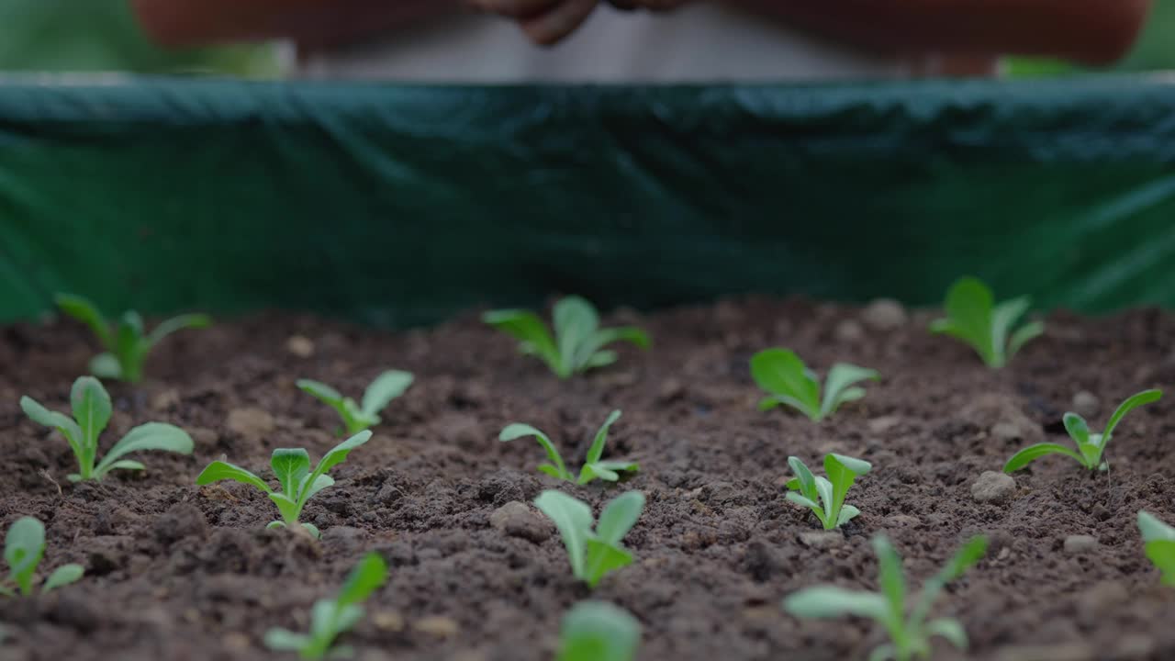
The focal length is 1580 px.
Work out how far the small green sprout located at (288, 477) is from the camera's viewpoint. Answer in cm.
around 63.2 centimetres
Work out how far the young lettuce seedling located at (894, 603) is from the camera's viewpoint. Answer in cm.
around 51.6 centimetres
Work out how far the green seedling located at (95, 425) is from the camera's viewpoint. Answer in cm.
around 68.7 centimetres
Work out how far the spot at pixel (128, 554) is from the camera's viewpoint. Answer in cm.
around 59.8 centimetres
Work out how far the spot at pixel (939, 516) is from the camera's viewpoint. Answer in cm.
around 64.5 centimetres
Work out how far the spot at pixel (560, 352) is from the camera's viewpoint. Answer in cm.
around 88.4 centimetres
